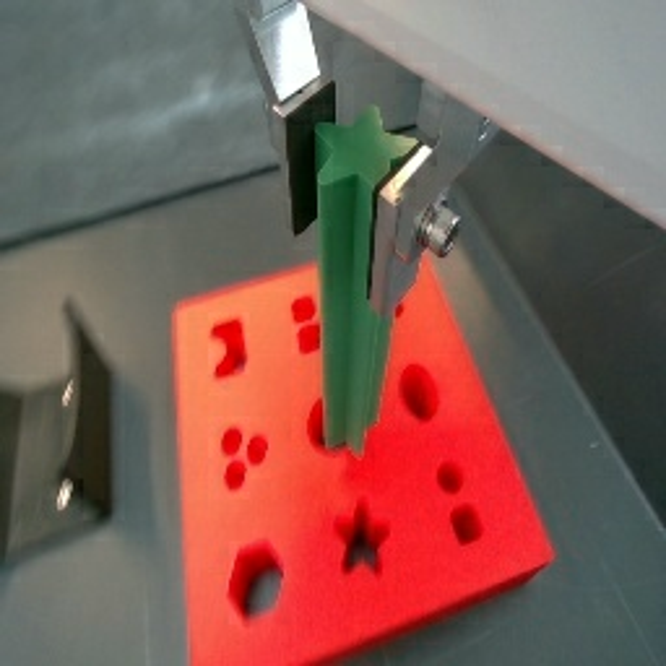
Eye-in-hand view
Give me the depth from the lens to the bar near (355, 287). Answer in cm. 15.9
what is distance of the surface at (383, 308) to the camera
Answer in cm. 13.4
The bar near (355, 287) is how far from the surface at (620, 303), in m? 0.276
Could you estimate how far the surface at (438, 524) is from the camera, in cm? 26.5
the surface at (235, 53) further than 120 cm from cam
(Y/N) N
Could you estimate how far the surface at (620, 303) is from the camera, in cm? 32.0
